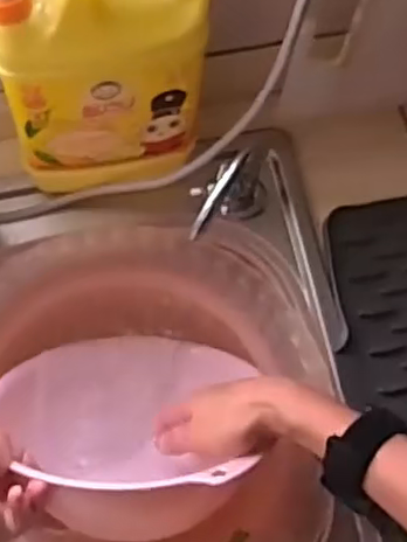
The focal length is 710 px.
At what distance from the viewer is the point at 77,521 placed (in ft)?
1.680

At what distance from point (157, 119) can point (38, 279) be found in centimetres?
17.4

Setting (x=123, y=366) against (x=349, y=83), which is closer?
(x=349, y=83)

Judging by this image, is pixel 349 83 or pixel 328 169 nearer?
pixel 349 83

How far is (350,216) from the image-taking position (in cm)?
63.8

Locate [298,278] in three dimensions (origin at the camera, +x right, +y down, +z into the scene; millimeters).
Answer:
(80, 6, 638)

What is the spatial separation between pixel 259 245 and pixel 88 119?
0.702 feet

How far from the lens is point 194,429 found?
0.504m

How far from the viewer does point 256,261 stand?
2.142ft

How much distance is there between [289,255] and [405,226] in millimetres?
99

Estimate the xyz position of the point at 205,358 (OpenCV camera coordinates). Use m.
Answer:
(-0.001, 0.079, 0.661)

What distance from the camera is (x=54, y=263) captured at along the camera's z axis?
0.605 meters

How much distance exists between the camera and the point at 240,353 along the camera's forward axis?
26.94 inches

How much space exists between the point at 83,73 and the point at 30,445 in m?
0.326

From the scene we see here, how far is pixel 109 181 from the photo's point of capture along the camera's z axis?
600 millimetres

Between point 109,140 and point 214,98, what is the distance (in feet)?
0.567

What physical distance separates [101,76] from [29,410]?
302 millimetres

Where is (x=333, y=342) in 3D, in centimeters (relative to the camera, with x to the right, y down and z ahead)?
(10.5, 5.9, 61.4)

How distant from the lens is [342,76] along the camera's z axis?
583mm

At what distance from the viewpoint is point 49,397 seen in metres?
0.625
